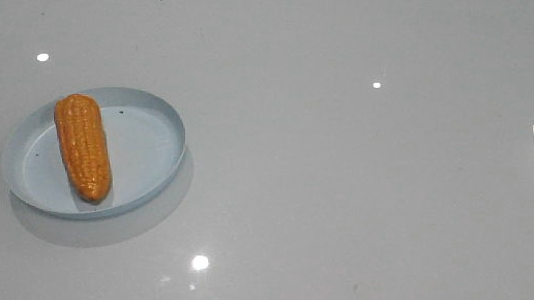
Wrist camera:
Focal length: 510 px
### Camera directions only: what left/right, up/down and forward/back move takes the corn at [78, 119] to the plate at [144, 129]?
Right: 5.3 cm, down: 0.1 cm, forward: 5.2 cm

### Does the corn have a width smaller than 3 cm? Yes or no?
No

